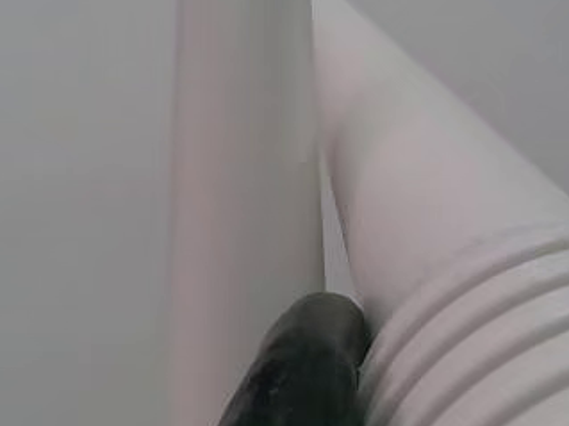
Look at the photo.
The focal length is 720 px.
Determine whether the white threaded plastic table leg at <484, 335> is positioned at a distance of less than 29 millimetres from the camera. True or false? False.
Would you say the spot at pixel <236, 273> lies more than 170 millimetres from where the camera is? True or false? False.
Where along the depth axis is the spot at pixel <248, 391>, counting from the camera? Its depth is about 68 millimetres.
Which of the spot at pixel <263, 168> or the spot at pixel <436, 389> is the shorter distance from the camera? I'd say the spot at pixel <436, 389>.
